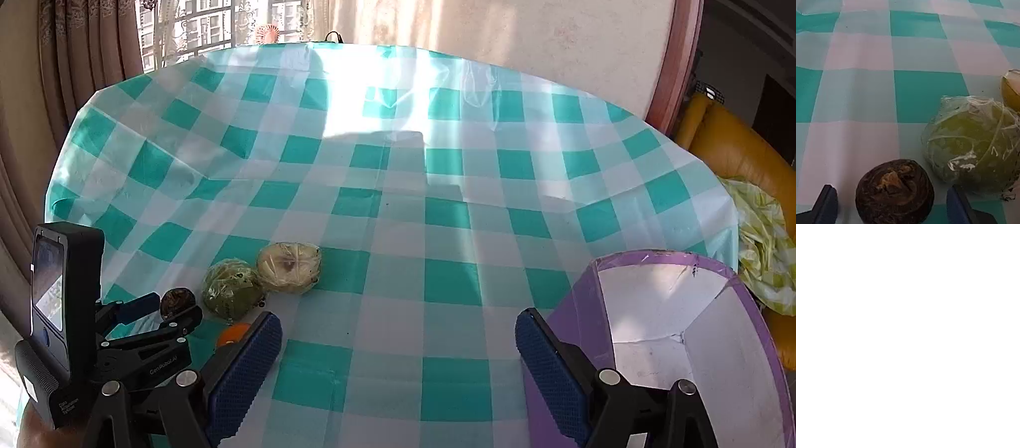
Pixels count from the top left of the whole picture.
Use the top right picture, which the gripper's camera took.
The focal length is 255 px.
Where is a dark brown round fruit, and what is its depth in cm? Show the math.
Pixel: (894, 197)
Edges: (861, 219), (928, 175)
Apparent size = √((928 − 861)² + (219 − 175)²) = 80 px
Actual size ≈ 3.7 cm
Depth = focal length × actual size ÷ apparent size = 255 × 3.7 ÷ 80 = 11.8 cm
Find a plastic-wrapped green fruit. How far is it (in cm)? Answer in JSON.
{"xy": [977, 146], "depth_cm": 11.8}
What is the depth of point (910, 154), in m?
0.15
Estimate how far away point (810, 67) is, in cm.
19.4
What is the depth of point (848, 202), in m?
0.13
